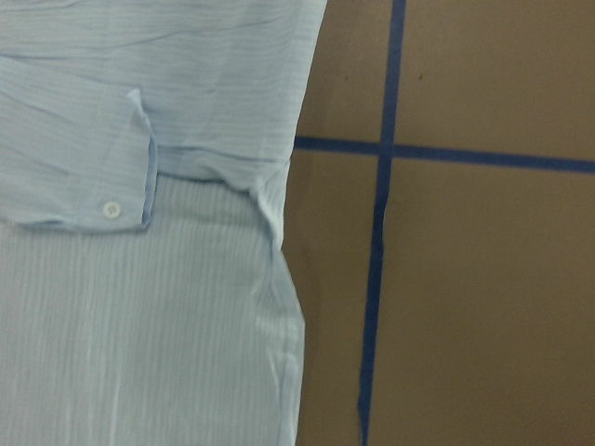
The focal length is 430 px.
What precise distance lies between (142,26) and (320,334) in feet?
0.862

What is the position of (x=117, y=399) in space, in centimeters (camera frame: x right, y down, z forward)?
(-13.2, 12.9, 31.2)

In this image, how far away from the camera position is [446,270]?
0.310 metres

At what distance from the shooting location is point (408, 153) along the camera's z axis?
1.029 ft

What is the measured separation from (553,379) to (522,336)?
3.8 centimetres

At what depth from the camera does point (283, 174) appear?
307mm

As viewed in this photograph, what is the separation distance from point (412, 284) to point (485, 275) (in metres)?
0.053

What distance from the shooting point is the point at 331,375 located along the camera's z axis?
12.21 inches

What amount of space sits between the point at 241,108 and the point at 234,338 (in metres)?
0.168

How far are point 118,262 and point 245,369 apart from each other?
121 millimetres

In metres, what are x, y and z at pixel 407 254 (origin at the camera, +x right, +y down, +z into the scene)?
(0.079, 0.023, 0.311)

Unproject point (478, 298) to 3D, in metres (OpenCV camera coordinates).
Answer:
(0.129, 0.055, 0.308)

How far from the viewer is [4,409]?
311mm

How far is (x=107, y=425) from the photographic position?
312 mm

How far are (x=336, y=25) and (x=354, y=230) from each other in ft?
0.503

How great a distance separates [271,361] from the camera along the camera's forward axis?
0.309 meters

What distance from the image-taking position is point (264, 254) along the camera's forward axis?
1.015 feet

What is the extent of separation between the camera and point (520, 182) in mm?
310
